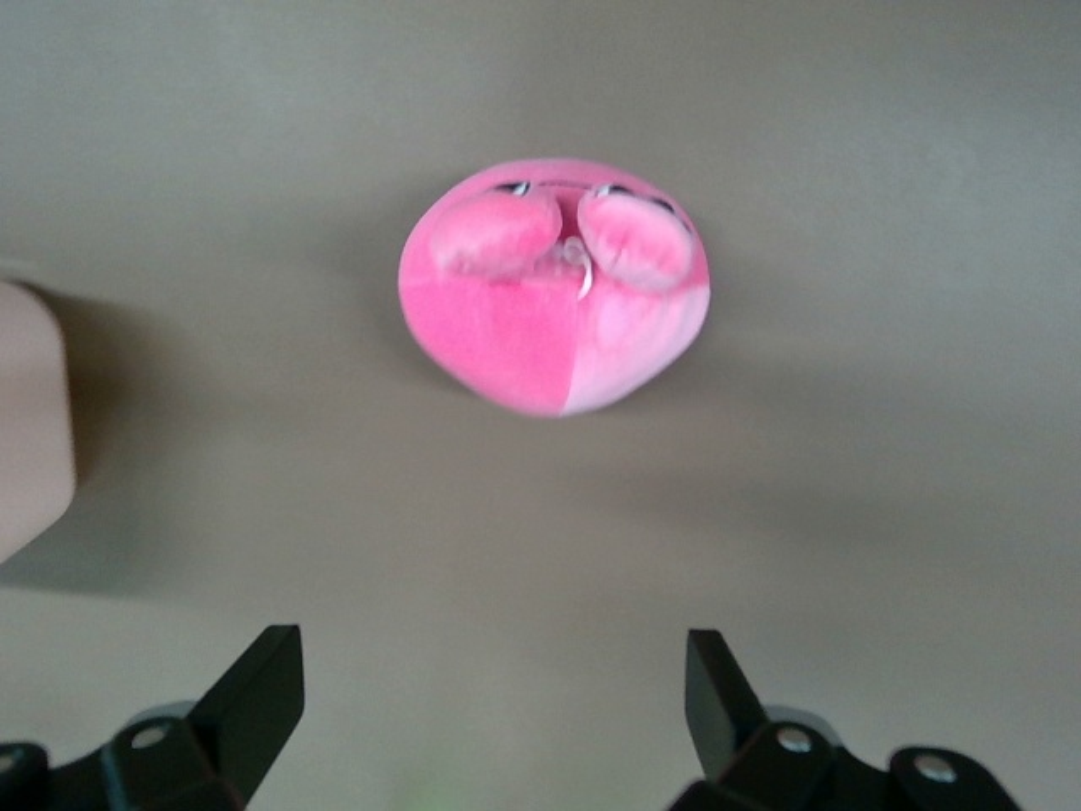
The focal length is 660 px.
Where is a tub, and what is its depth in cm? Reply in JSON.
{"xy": [26, 424], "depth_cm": 42.6}
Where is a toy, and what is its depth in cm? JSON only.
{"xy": [556, 313], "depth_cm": 32.4}
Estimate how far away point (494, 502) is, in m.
0.52
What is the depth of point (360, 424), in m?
0.50
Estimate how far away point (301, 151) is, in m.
0.44
